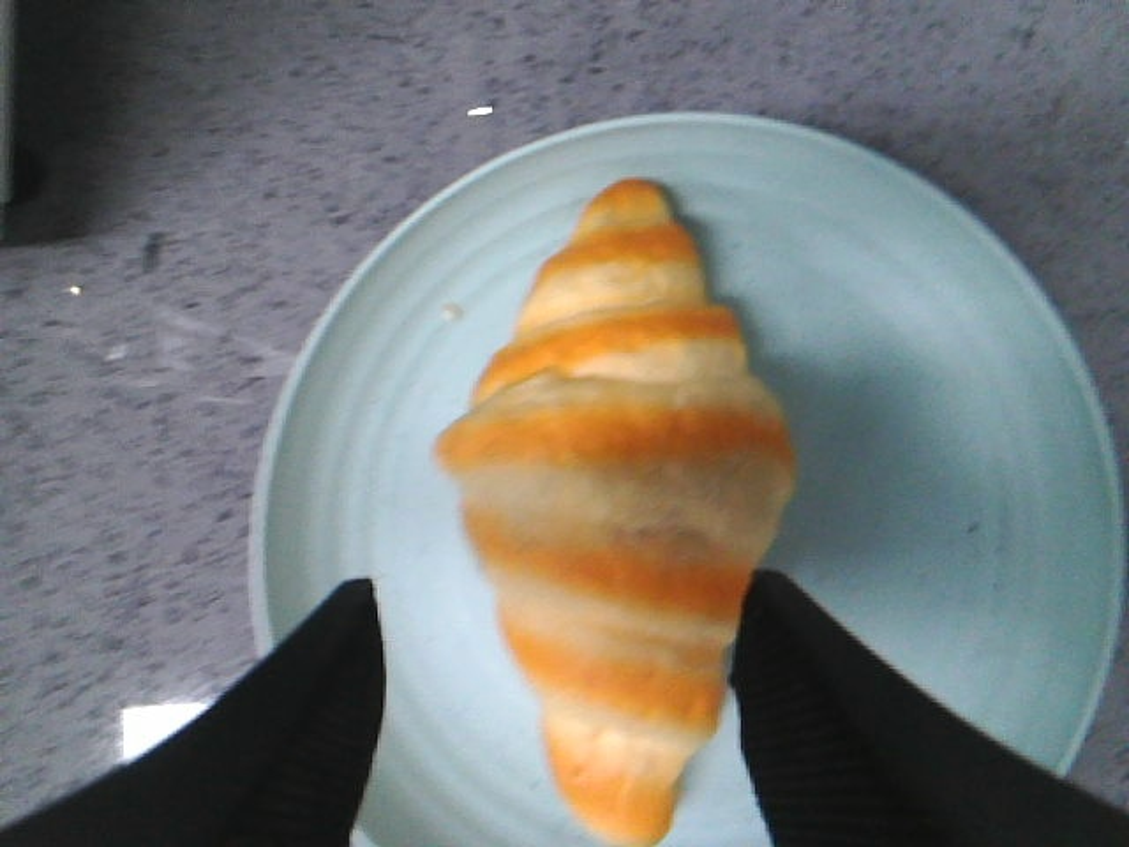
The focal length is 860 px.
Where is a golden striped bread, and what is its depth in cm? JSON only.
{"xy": [618, 454], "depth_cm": 18.5}
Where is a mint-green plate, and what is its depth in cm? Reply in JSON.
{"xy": [955, 521], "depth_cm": 22.2}
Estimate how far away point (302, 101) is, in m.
0.255
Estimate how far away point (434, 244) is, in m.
0.226
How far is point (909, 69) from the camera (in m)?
0.239
